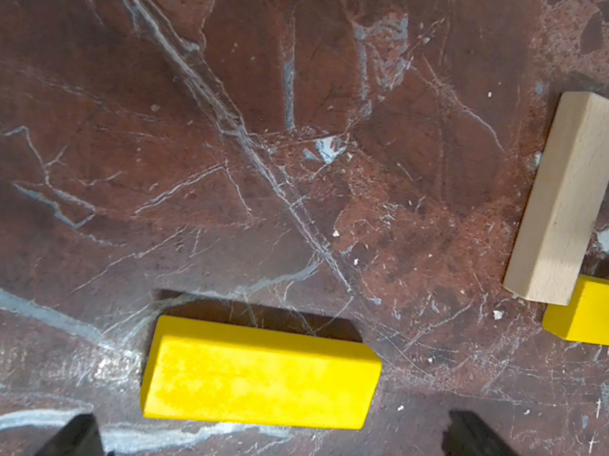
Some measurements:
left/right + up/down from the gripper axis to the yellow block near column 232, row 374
Move the gripper 15 mm left and 34 mm down.
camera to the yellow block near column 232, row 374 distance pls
152 mm, roughly.
